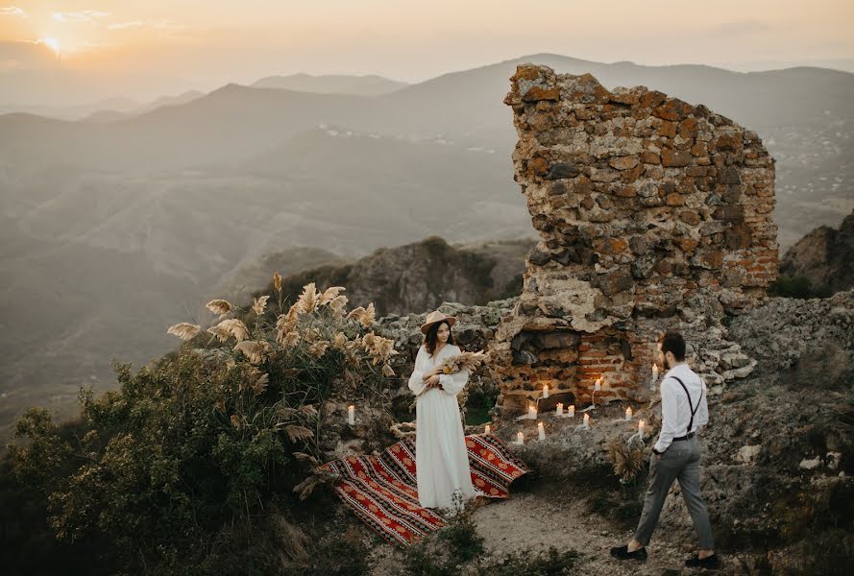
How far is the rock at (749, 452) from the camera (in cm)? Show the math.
Edge pixels: (737, 452), (759, 452)
Physical span ~ 20.0 cm
Apparent span = 759 - 737 = 22 px
Focal length ~ 700 px
Depth = focal length * physical span / apparent span = 700 * 20.0 / 22 = 636.4 cm
